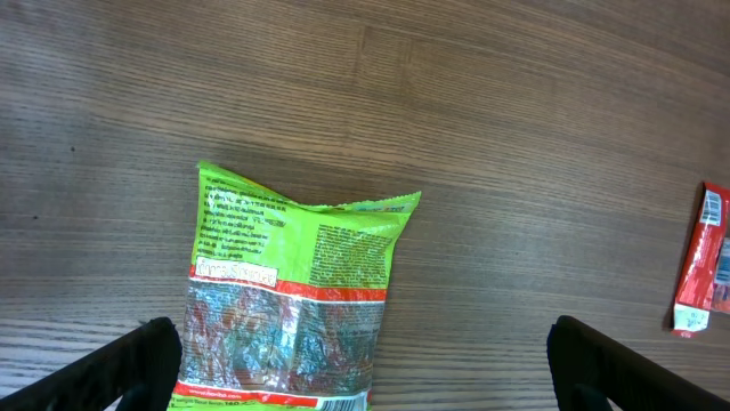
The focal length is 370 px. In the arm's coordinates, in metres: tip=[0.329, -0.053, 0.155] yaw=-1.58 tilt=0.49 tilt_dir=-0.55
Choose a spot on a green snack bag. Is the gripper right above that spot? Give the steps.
Green snack bag: at (290, 263)
Spot straight below the gripper: (304, 252)
Error right in the picture ~ -0.009 m
Error up in the picture ~ -0.006 m
Picture right, in the arm's axes = (cos(yaw), sin(yaw)) = (cos(-1.58), sin(-1.58)) = (-0.009, -1.000)
Picture up, in the arm's axes = (-sin(yaw), cos(yaw)) = (1.000, -0.009)
Move = error right * picture right + error up * picture up = -0.009 * (-0.009, -1.000) + (-0.006) * (1.000, -0.009) = (-0.006, 0.009) m
Target = tip + move = (0.329, -0.053) + (-0.006, 0.009) = (0.323, -0.044) m
Length of the move = sqrt((-0.006)**2 + 0.009**2) = 0.011 m
Lined up (within 0.02 m)? 0.011 < 0.02, so yes
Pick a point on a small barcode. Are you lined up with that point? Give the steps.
Small barcode: at (708, 212)
Spot straight below the gripper: (304, 252)
Error right in the picture ~ 0.399 m
Error up in the picture ~ 0.022 m
Picture right, in the arm's axes = (cos(yaw), sin(yaw)) = (cos(-1.58), sin(-1.58)) = (-0.009, -1.000)
Picture up, in the arm's axes = (-sin(yaw), cos(yaw)) = (1.000, -0.009)
Move = error right * picture right + error up * picture up = 0.399 * (-0.009, -1.000) + 0.022 * (1.000, -0.009) = (0.018, -0.399) m
Target = tip + move = (0.329, -0.053) + (0.018, -0.399) = (0.347, -0.452) m
Length of the move = sqrt(0.018**2 + (-0.399)**2) = 0.399 m
Lined up (within 0.02 m)? 0.399 >= 0.02, so no
